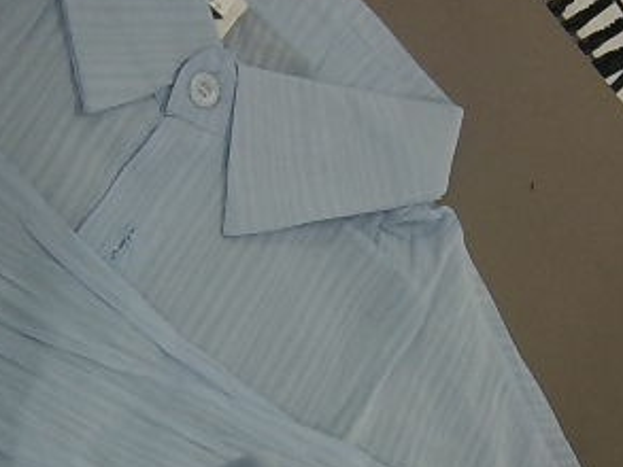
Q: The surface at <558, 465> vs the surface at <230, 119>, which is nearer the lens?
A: The surface at <230, 119>
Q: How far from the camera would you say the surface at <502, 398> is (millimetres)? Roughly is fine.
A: ~422 mm
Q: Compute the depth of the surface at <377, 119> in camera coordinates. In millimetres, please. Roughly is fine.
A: ~399 mm
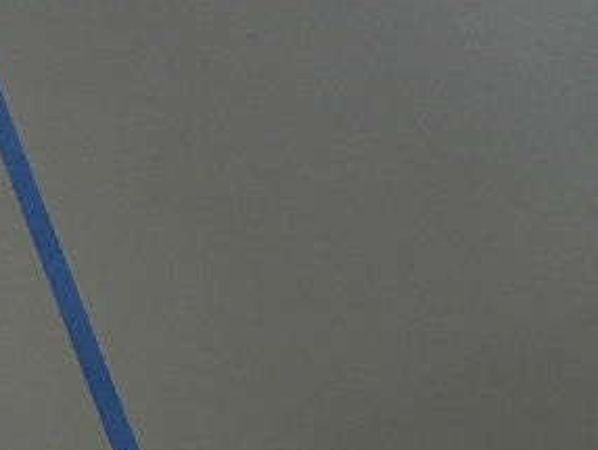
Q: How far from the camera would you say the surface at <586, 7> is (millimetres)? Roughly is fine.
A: ~441 mm
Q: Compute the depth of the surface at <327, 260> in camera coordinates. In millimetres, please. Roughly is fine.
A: ~403 mm
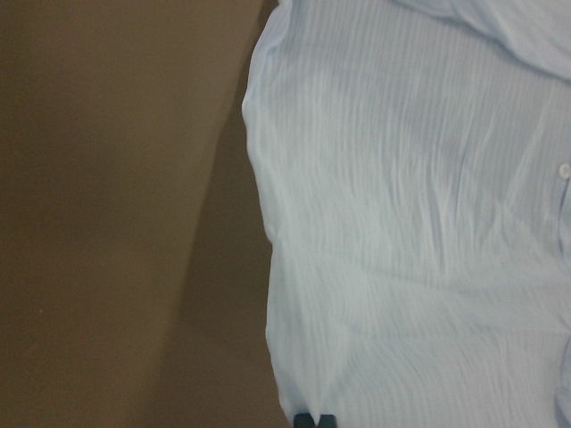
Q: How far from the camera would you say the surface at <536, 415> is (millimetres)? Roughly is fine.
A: ~329 mm
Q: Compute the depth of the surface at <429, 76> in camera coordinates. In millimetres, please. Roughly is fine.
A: ~313 mm
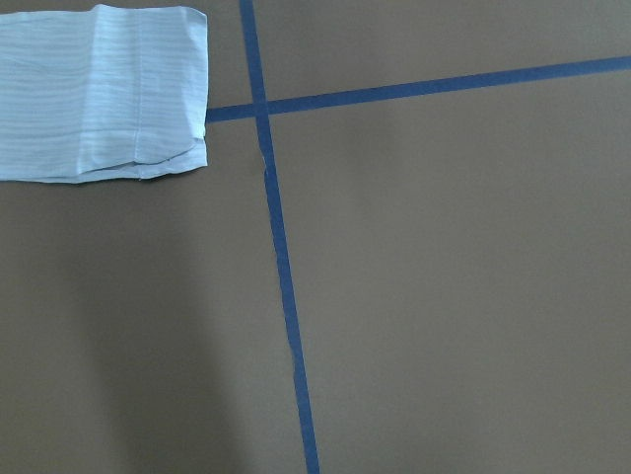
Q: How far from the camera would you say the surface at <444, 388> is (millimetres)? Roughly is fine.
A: ~365 mm
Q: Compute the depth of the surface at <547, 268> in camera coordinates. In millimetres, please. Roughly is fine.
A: ~368 mm
